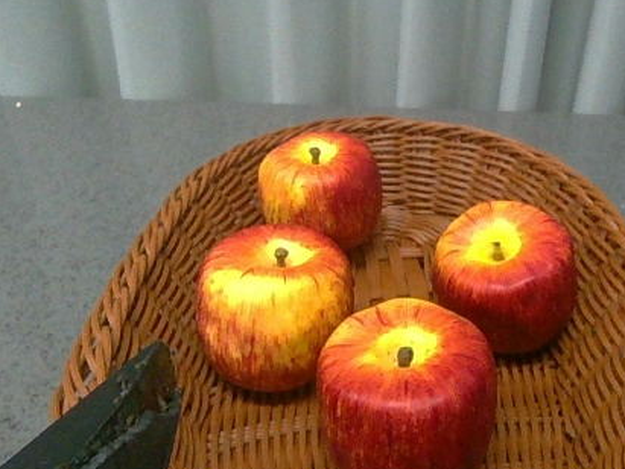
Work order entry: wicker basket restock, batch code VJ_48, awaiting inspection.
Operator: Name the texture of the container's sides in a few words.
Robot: Woven wicker
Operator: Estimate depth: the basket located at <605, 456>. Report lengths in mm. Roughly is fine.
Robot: About 224 mm.
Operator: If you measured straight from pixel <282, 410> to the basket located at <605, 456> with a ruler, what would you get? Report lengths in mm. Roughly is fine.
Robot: About 134 mm.
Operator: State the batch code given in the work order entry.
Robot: VJ_48
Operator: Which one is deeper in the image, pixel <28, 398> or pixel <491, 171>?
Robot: Pixel <491, 171>.
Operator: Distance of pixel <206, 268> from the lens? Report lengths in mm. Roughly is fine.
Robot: About 264 mm.
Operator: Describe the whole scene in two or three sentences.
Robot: Four red and yellow apples, possibly artificial, sit in a brown wicker basket on a speckled grey surface. Pale, curtain-like folds hang in the background. Part of a dark gripper is visible at the lower left.
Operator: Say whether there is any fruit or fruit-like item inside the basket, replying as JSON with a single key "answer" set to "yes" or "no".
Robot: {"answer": "yes"}
